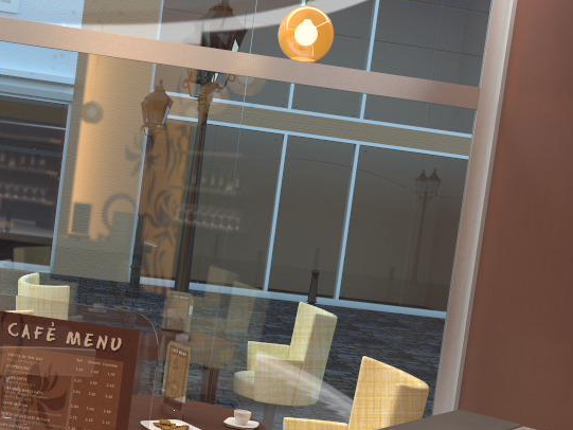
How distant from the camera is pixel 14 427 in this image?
124cm

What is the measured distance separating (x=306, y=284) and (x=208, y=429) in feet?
7.10

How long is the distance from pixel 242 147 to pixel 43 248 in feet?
4.63

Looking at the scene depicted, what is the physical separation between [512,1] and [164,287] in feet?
9.52

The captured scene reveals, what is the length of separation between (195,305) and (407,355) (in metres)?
1.46

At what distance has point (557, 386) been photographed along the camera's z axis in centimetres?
511

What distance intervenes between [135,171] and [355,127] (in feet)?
4.77

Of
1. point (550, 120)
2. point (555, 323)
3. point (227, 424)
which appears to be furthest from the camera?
point (550, 120)

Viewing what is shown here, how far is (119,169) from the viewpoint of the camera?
5.88 m

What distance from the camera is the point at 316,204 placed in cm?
615

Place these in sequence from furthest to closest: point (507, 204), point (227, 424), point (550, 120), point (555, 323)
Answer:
1. point (507, 204)
2. point (550, 120)
3. point (555, 323)
4. point (227, 424)

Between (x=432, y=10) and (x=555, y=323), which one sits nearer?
(x=555, y=323)

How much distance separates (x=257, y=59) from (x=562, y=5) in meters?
1.82

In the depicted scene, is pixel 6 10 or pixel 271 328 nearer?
pixel 6 10

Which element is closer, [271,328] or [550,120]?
[550,120]

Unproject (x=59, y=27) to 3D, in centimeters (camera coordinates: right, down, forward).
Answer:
(-140, -116, 576)

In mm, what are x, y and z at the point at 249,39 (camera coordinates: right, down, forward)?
(-239, -1110, 6027)

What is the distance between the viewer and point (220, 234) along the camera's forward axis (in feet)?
19.8

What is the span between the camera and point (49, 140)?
5.78 metres

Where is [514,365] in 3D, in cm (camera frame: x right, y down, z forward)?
(133, 89, 563)

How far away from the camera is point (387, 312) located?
628cm

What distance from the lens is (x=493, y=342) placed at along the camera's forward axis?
234 inches

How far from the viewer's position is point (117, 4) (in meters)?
5.85
